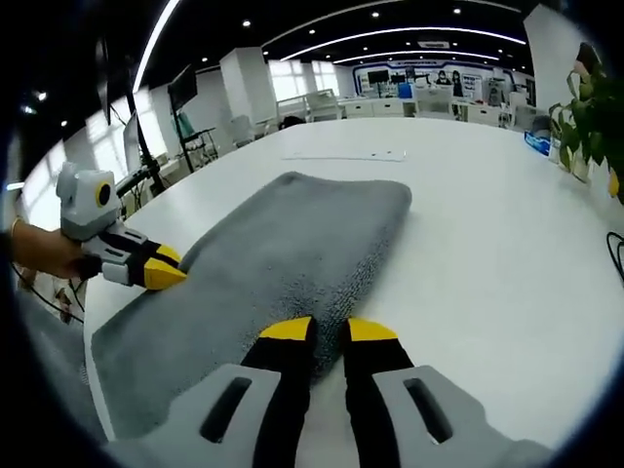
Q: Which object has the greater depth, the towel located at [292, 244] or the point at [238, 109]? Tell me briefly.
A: Farther: the point at [238, 109]
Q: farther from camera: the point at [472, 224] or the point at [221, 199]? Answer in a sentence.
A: That would be the point at [221, 199].
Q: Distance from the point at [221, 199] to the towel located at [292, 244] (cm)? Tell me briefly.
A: Roughly 25.0 cm in a straight line.
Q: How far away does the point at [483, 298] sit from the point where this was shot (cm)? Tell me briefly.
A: Looks like 11.0 cm.
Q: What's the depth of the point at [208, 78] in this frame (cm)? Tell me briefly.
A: Approximately 346.3 cm.
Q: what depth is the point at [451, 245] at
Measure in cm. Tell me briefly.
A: Somewhere near 15.8 cm.
